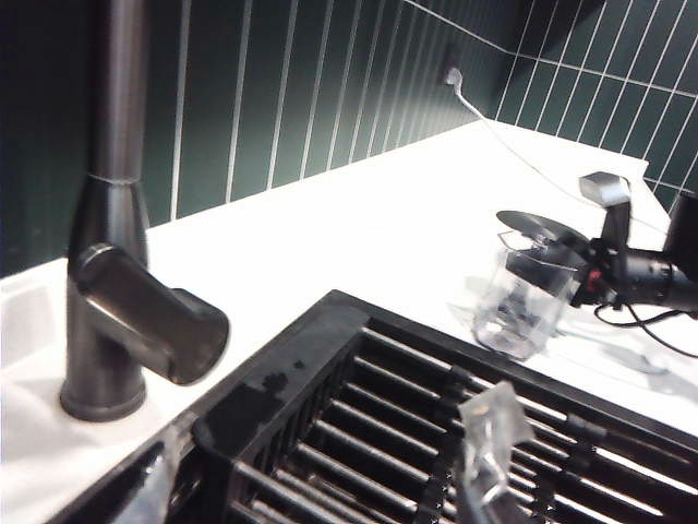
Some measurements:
[request] What distance separates pixel 208,183 from the camera?
[reply] Approximately 18.0 inches
[request] distance pixel 433,366 and pixel 208,183
[reply] Approximately 10.3 inches
[request] please estimate depth for pixel 461,331
[reply] Approximately 19.3 inches
[request] Camera-wise, pixel 620,181 or pixel 552,497, which is closer?
[reply] Pixel 552,497
[request] Please tell me the depth of pixel 584,379 as seen from the camera.
[reply] Approximately 18.2 inches
[request] What's the camera's distance to pixel 433,366?
[reply] Approximately 17.2 inches
[request] Could you estimate how far pixel 627,284 is from the camera?
[reply] Approximately 18.6 inches
